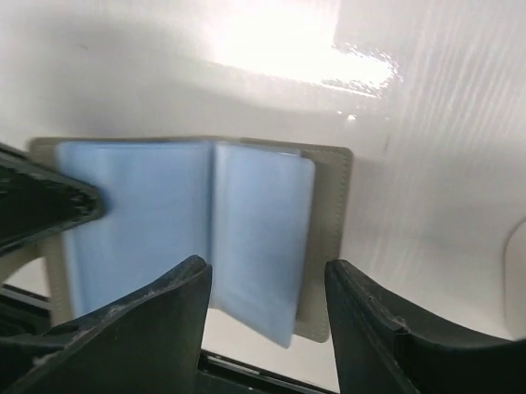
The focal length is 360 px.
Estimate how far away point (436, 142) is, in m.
0.224
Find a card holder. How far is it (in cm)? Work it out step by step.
Location: (247, 199)
Opposite edges: (83, 225), (338, 249)
Size in the image = sqrt((338 - 83)**2 + (249 - 225)**2) = 256 px
Physical size ~ 11.9 cm
Depth = focal length * physical size / size in the image = 360 * 11.9 / 256 = 16.7 cm
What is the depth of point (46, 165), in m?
0.146
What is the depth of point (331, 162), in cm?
16.3
